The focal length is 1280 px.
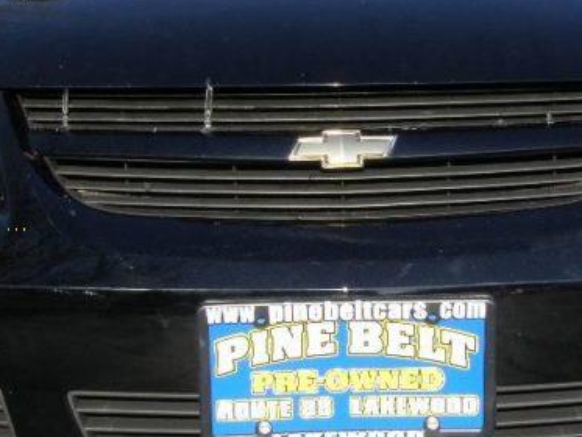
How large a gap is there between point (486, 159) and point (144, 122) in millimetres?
499

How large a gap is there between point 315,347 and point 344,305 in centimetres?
7

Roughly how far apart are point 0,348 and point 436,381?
0.60 metres

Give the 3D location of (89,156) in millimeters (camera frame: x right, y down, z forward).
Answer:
(-292, -90, 1855)

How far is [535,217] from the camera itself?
5.88ft

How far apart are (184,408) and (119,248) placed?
0.77 ft

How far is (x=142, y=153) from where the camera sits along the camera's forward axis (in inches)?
72.4

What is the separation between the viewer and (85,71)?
6.17 feet

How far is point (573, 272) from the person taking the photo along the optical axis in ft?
5.68

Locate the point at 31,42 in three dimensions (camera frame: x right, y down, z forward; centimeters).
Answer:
(-39, -27, 193)

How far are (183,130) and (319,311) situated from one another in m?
0.35

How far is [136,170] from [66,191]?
0.34 feet

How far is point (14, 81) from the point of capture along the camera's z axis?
6.20ft

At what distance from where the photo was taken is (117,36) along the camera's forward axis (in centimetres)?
193

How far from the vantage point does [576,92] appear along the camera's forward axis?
1.88 meters

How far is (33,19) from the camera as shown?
1.99 m

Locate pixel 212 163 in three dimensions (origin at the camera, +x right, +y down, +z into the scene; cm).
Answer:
(-11, -8, 182)

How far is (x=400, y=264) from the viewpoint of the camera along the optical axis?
5.65 feet
